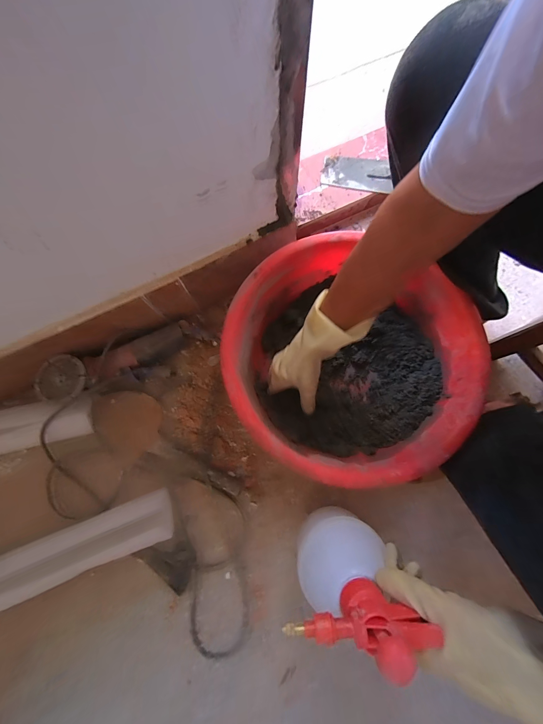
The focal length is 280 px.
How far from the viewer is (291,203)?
53.1 cm

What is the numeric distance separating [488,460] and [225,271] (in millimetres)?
530

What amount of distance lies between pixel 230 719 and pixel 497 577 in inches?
20.90

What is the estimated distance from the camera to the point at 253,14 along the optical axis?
25.6cm

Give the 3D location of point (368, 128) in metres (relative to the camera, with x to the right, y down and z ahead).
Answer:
(0.300, -0.720, 0.866)

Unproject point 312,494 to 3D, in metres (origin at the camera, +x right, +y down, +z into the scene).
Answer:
(0.084, 0.271, 0.575)

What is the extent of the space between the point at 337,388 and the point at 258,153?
0.436 meters

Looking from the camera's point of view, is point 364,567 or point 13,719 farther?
point 13,719

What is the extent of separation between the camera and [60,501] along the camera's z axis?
0.552 m

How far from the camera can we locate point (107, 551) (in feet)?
1.586

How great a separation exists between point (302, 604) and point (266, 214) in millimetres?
724

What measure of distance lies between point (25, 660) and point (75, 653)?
8.9 cm

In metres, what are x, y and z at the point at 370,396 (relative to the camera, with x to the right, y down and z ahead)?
(0.213, 0.075, 0.605)

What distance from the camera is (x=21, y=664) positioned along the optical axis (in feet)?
1.691

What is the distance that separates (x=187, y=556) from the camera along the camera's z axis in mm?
537

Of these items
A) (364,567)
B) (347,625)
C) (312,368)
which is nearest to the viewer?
(347,625)

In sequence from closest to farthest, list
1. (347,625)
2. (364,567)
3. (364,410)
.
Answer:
1. (347,625)
2. (364,567)
3. (364,410)

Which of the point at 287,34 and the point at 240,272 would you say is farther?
the point at 240,272

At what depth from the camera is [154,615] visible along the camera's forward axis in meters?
0.525

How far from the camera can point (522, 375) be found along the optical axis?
0.611m

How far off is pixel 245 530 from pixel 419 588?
1.105 feet

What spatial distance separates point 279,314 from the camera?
0.627m

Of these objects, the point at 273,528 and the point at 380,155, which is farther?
the point at 380,155
